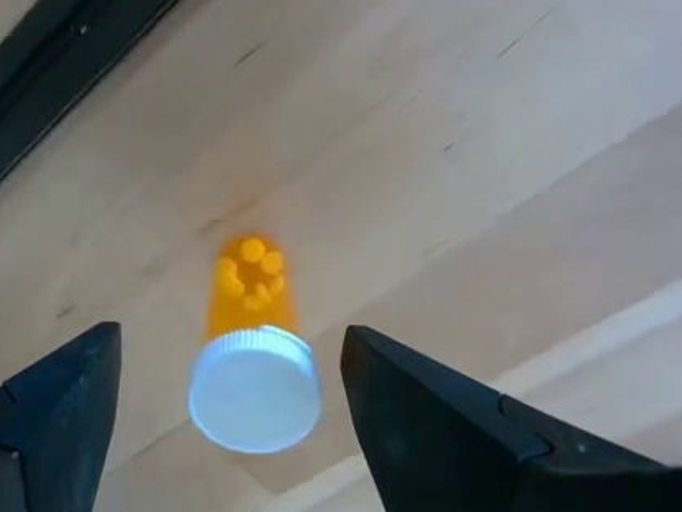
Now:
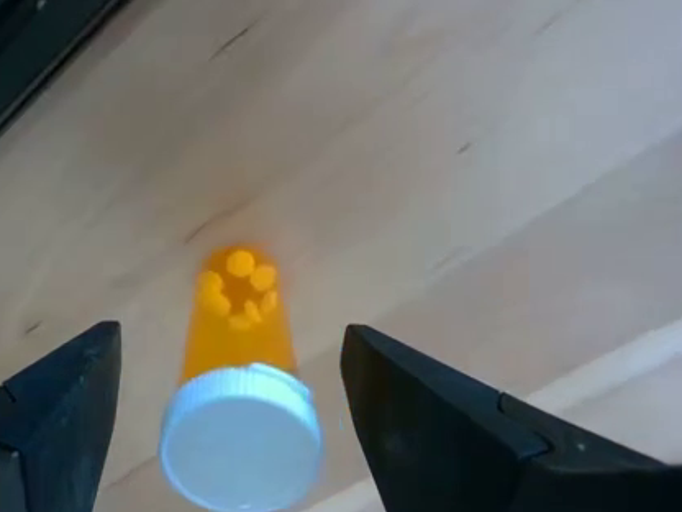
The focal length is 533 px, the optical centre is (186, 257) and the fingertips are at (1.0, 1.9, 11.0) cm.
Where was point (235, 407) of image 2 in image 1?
[247, 359]
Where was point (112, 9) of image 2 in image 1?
[141, 33]
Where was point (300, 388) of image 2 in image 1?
[302, 344]
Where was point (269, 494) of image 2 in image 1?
[277, 434]
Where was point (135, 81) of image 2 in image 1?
[160, 94]
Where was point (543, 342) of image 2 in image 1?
[525, 320]
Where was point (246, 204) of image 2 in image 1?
[256, 201]
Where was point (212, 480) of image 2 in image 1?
[231, 422]
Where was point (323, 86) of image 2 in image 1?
[324, 95]
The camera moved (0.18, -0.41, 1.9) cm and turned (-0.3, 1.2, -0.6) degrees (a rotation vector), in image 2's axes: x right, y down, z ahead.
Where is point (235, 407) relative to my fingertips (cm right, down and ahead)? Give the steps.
Same point in image 1: (247, 359)
Lens distortion: small
Corrected for the turn = (247, 359) rotated by (0.3, -1.2, 0.6) degrees = (235, 356)
Disparity in y = 356 - 407 = -51 px
Pixels from centre = 356 - 257 = 99 px
Depth = (focal length * move down - pixels from centre * move ahead) / disparity = (533 * (-0.41) - 99 * 1.9) / (-51) = (-218.53 - 188.1) / (-51) = -406.63 / (-51) = 8.0 cm
Right of the camera = (x - centre x) * depth / focal length = (235 - 186) * 8.0 / 533 = 0.7 cm
Down from the camera = (y - centre y) * depth / focal length = (407 - 257) * 8.0 / 533 = 2.3 cm
From the fingertips = (right, down, depth) - fingertips = (0.7, 2.3, 8.0) - (1.0, 1.9, 11.0) = (-0.3, 0.4, -3.0) cm
Would closing now pinch that exact spot? maybe
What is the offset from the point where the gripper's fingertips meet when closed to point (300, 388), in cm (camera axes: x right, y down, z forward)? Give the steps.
Same point in image 1: (302, 344)
Lens distortion: small
Corrected for the turn = (302, 344) rotated by (0.3, -1.2, 0.6) degrees = (289, 342)
Disparity in y = 342 - 388 = -46 px
Pixels from centre = 342 - 257 = 85 px
Depth = (focal length * move down - pixels from centre * move ahead) / disparity = (533 * (-0.41) - 85 * 1.9) / (-46) = (-218.53 - 161.5) / (-46) = -380.03 / (-46) = 8.3 cm
Right of the camera = (x - centre x) * depth / focal length = (300 - 186) * 8.3 / 533 = 1.8 cm
Down from the camera = (y - centre y) * depth / focal length = (388 - 257) * 8.3 / 533 = 2.0 cm
From the fingertips = (right, down, depth) - fingertips = (1.8, 2.0, 8.3) - (1.0, 1.9, 11.0) = (0.8, 0.1, -2.7) cm
Would closing now pinch that exact spot? maybe
